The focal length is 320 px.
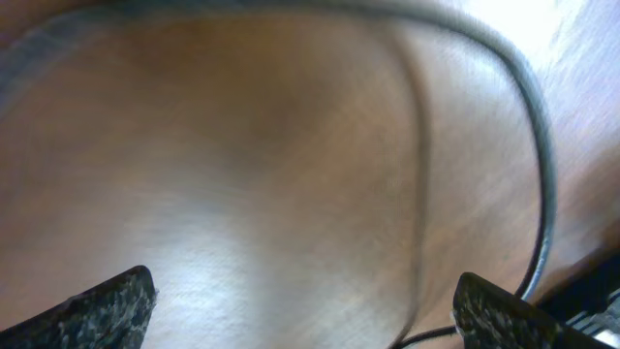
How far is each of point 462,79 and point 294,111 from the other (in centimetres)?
7.4

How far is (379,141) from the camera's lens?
5.61 inches

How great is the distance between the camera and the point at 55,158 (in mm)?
116

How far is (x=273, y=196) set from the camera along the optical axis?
0.145m

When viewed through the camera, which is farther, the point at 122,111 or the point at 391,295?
the point at 391,295

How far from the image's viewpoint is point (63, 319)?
2.44 inches

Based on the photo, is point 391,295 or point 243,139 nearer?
point 243,139

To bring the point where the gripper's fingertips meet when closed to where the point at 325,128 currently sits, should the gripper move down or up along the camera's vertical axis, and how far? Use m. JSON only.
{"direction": "up", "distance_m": 0.053}

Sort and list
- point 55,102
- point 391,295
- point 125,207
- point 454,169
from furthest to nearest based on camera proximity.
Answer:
point 391,295 → point 454,169 → point 125,207 → point 55,102

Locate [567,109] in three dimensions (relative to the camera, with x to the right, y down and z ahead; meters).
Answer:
(0.130, -0.033, 0.157)

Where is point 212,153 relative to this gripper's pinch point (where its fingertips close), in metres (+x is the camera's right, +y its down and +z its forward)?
(-0.039, -0.042, 0.033)

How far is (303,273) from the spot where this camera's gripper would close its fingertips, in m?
0.084

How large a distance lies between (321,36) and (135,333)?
111 millimetres

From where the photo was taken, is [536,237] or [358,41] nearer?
[358,41]

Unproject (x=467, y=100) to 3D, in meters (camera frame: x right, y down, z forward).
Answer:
(0.071, -0.034, 0.142)

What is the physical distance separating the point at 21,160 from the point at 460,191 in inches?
7.71

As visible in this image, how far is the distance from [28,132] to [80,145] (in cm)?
1.6

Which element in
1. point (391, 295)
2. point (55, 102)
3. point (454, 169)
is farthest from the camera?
point (391, 295)

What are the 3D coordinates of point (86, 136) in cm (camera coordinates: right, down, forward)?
(-8.2, -1.4, 11.4)

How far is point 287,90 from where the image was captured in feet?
0.400

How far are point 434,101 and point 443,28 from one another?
3.0 centimetres

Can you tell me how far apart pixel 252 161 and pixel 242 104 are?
0.99 inches

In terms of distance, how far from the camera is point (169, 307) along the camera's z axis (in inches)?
6.58

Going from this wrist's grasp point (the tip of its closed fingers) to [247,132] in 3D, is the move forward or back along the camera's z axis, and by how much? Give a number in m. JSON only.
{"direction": "forward", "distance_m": 0.032}

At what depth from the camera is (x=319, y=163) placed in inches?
5.58

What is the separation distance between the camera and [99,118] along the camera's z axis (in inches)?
4.41

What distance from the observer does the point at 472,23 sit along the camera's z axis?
4.88 inches
